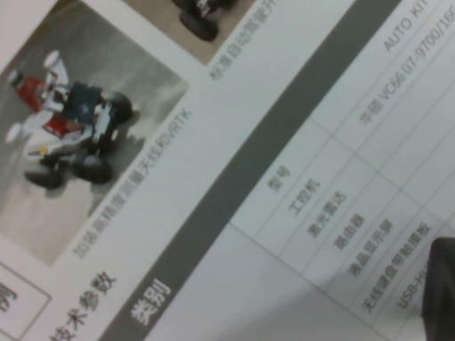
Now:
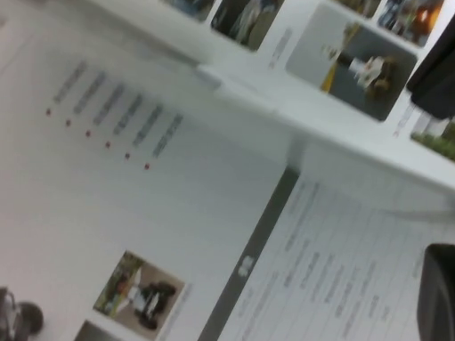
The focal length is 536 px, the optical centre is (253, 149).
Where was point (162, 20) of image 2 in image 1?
out of view
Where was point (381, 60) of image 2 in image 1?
out of view
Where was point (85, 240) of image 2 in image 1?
out of view
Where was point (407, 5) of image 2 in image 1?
out of view
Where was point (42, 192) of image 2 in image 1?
out of view
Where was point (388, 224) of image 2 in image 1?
out of view
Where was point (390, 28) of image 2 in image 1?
out of view
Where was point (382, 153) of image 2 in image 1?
out of view
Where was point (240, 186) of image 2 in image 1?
out of view
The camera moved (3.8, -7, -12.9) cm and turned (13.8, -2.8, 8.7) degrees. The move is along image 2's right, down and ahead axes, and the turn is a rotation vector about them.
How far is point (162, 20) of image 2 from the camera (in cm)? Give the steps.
Same point in image 1: out of view, so can't triangulate
Depth ≈ 28.8 cm
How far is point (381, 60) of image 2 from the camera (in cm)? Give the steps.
Same point in image 1: out of view, so can't triangulate
Depth ≈ 28.3 cm
